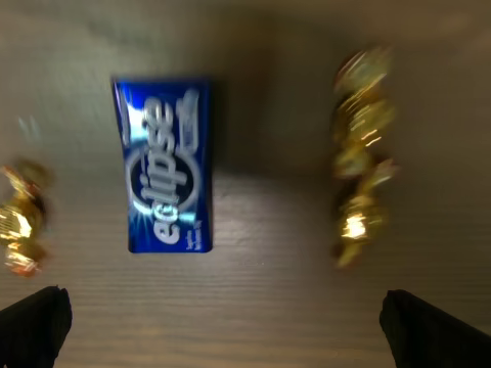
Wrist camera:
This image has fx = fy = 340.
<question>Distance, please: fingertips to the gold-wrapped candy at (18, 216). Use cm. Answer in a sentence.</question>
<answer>The gap from the gripper tips to the gold-wrapped candy at (18, 216) is around 11.3 cm.</answer>
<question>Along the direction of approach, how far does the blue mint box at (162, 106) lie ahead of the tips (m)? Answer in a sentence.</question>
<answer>The approach depth from the fingertips to the blue mint box at (162, 106) is about 0.058 m.</answer>
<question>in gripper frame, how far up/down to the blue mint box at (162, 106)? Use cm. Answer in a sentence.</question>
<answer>The TCP, moving up or down in the gripper frame to center on the blue mint box at (162, 106), needs to go 3.9 cm up.</answer>
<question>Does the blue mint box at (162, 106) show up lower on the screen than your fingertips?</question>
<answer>No.</answer>
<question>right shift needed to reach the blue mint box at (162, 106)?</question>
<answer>no</answer>
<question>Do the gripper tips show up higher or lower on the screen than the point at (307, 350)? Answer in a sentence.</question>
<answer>The gripper tips are higher in the frame.</answer>
